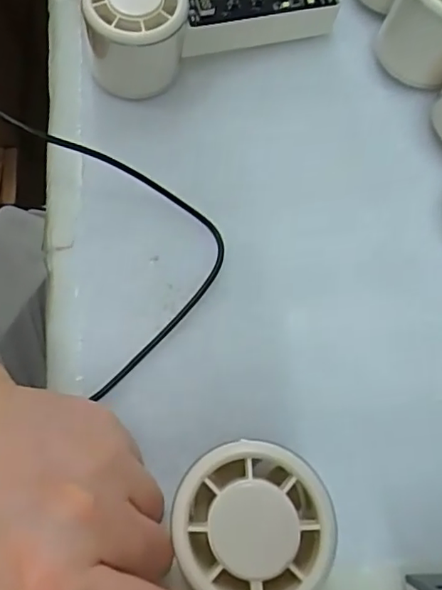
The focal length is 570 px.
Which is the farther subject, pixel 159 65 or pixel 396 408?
pixel 159 65

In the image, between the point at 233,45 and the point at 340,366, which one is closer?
the point at 340,366

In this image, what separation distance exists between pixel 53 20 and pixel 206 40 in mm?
124

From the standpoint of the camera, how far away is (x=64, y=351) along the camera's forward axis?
287 mm

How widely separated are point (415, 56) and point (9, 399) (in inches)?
11.13

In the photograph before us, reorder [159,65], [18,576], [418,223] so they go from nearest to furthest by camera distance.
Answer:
1. [18,576]
2. [418,223]
3. [159,65]

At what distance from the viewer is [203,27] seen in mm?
312

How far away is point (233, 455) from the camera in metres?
0.21

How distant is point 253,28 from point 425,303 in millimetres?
183

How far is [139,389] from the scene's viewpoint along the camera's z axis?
282 mm

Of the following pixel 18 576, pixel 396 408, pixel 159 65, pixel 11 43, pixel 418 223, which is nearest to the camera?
pixel 18 576

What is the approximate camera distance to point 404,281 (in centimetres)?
30.6

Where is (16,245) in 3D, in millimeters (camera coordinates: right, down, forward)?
(-183, -44, 493)

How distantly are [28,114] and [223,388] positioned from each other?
517 millimetres

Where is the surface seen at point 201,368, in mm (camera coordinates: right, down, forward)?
(-11, 36, 289)

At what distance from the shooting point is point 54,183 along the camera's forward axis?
32.0 cm

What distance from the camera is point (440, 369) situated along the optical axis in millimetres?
290

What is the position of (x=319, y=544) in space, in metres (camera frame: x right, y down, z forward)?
(0.033, 0.086, 0.211)

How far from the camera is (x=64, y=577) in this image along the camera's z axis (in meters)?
0.19

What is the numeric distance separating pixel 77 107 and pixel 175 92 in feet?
0.22

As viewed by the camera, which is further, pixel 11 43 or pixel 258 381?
pixel 11 43

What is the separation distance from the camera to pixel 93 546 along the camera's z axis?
0.652 ft

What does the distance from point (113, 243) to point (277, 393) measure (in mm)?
116
